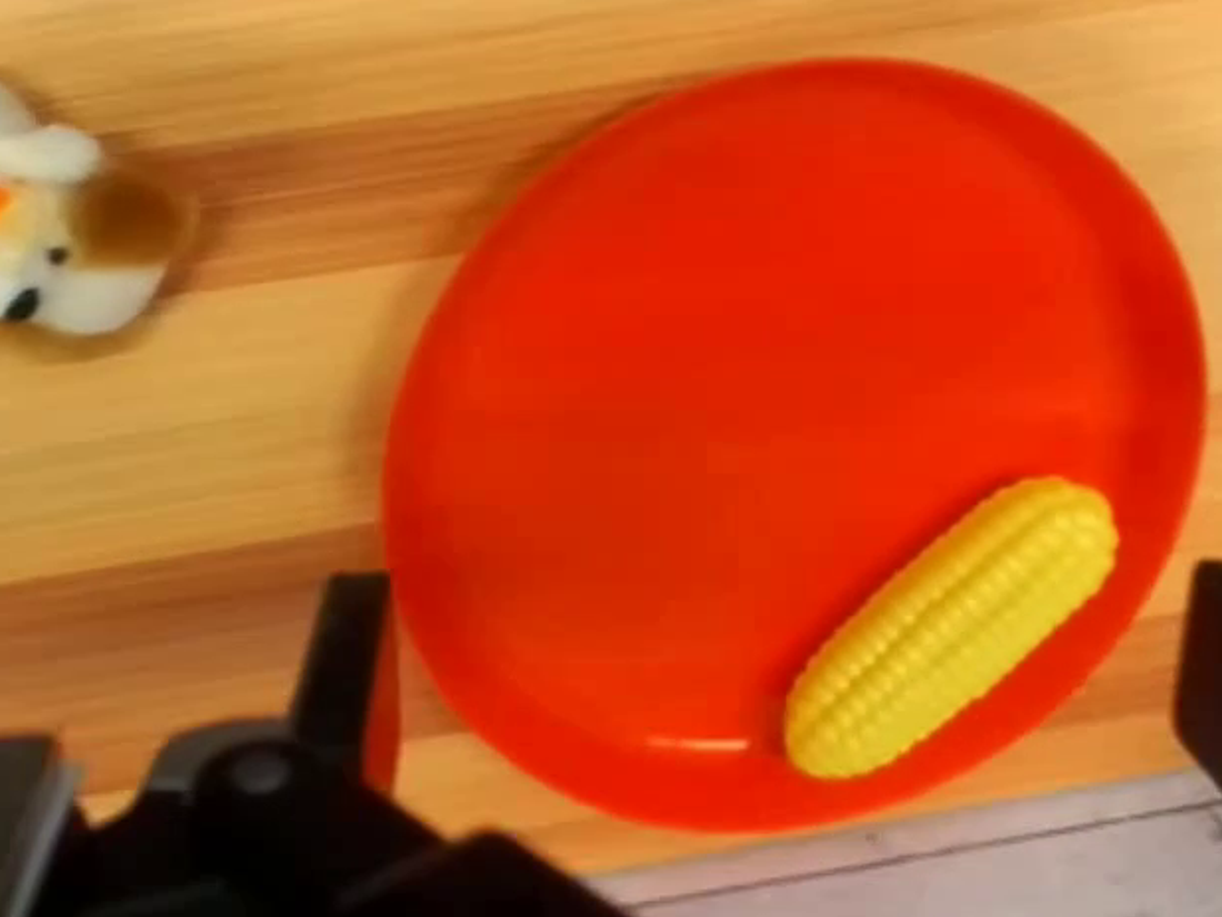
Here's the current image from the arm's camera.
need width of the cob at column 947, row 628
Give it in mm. 38 mm
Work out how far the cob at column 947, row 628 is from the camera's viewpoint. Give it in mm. 340 mm
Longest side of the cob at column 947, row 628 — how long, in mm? 97 mm
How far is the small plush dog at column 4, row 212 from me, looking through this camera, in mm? 265 mm
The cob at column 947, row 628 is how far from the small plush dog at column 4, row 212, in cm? 22.3 cm
